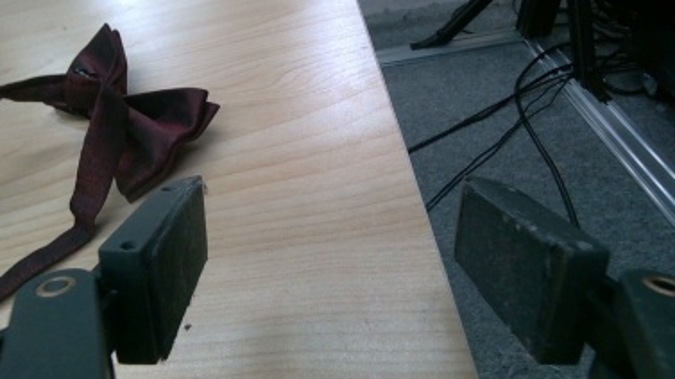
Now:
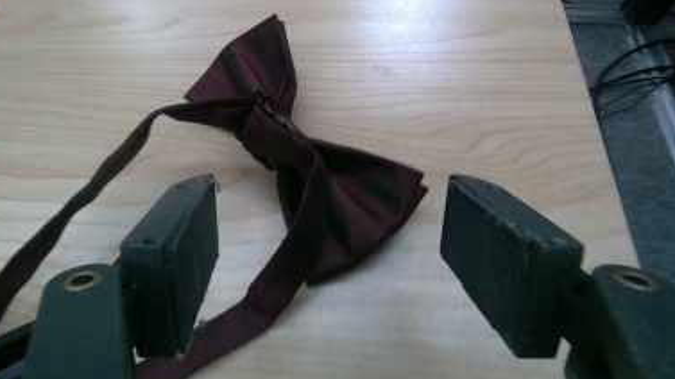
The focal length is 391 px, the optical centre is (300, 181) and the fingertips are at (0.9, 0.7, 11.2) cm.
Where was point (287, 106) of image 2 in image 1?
[115, 82]
